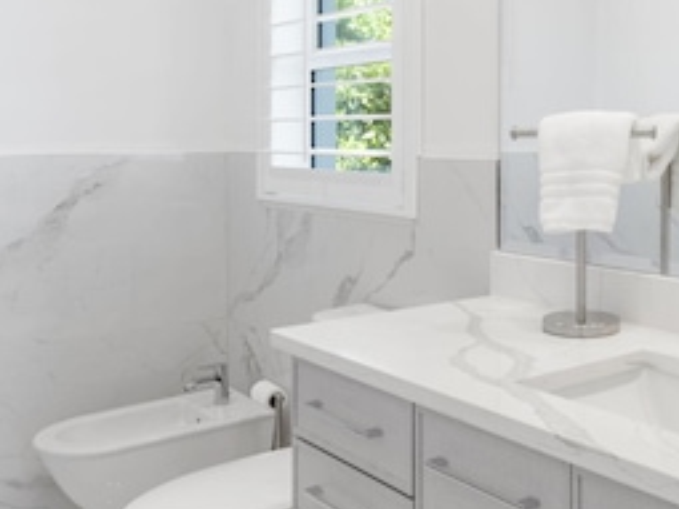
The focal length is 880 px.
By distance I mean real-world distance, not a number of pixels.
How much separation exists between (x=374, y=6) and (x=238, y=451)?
4.59 feet

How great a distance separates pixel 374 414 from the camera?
1.53 m

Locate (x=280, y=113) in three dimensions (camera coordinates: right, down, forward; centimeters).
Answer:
(-18, -46, 290)

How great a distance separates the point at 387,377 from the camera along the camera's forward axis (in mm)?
1445

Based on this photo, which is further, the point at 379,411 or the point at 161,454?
the point at 161,454

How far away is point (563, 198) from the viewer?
155 centimetres

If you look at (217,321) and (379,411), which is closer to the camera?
(379,411)

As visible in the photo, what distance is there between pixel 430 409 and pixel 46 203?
1874 mm

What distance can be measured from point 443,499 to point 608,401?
0.33 meters

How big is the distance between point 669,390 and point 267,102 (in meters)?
1.85

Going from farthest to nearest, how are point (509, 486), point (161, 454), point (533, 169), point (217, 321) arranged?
point (217, 321) → point (161, 454) → point (533, 169) → point (509, 486)

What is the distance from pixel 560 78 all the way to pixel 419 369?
2.49ft

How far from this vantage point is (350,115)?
255 centimetres

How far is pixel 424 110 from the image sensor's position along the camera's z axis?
7.32 ft

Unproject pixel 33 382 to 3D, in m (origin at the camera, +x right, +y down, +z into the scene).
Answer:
(-0.88, 0.36, 2.96)

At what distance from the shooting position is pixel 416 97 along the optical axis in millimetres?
2243

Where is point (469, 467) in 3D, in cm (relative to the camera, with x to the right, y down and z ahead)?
(19, 30, 130)

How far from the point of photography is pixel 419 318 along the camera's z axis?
6.02 ft

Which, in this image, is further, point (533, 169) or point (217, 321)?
point (217, 321)

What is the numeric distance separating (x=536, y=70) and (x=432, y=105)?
37 cm

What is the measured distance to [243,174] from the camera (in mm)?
3109

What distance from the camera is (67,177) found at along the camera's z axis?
9.58 ft

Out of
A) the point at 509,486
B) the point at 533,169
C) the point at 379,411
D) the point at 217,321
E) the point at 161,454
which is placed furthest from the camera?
the point at 217,321
